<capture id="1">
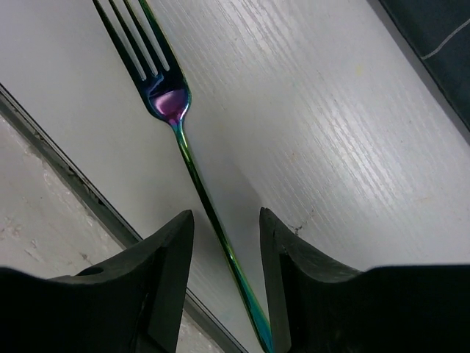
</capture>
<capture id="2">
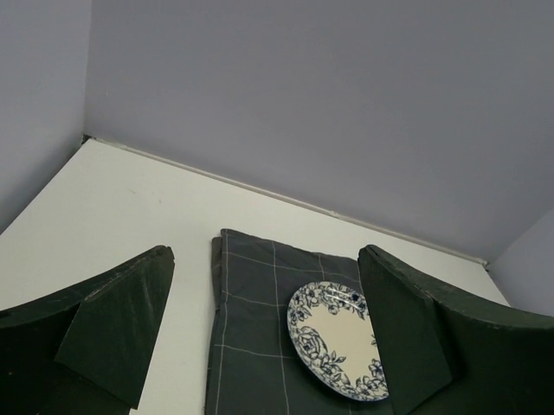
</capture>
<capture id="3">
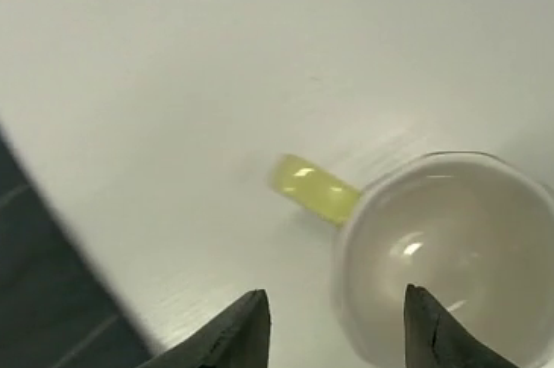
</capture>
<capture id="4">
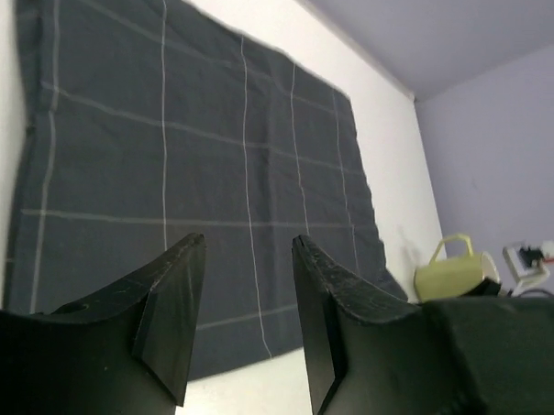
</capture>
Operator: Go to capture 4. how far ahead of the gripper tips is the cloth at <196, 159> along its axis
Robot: 6.4 inches
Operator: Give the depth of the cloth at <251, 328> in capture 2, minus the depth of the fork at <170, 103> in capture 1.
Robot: 14.3 inches
